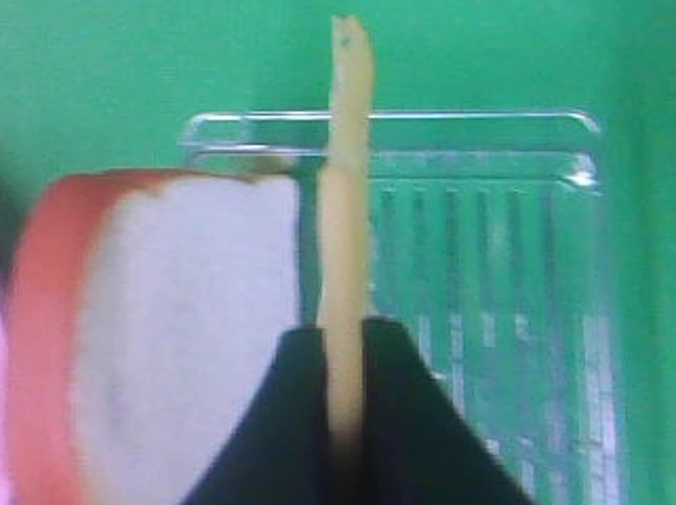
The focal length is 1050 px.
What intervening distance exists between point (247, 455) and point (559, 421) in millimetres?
282

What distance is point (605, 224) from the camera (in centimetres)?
35.5

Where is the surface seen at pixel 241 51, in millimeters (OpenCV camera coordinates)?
(-36, -74, 383)

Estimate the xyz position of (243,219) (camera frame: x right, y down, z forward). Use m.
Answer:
(-0.028, -0.010, 0.314)

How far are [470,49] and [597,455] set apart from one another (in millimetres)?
142

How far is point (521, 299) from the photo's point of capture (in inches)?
14.23

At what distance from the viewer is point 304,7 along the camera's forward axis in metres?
0.378

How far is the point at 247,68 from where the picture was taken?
0.382 meters

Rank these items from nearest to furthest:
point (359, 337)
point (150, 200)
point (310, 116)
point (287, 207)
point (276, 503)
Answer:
1. point (276, 503)
2. point (359, 337)
3. point (150, 200)
4. point (287, 207)
5. point (310, 116)

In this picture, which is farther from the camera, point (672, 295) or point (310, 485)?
point (672, 295)

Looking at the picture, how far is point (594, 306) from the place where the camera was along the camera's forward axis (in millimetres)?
356

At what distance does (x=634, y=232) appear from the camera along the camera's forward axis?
35.5 cm

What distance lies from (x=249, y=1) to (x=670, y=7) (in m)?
0.149

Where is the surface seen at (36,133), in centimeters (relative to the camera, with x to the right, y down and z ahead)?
(-11.5, -4.5, 39.9)

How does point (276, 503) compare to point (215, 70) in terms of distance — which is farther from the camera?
point (215, 70)

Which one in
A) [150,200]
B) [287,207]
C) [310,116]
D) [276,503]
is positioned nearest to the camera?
[276,503]

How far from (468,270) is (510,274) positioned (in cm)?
1.4

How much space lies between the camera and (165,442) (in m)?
0.277

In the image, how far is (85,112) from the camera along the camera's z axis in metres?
0.395

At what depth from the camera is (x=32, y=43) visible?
40.0 cm

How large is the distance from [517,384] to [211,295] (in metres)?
0.119

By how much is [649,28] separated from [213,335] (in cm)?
18.1
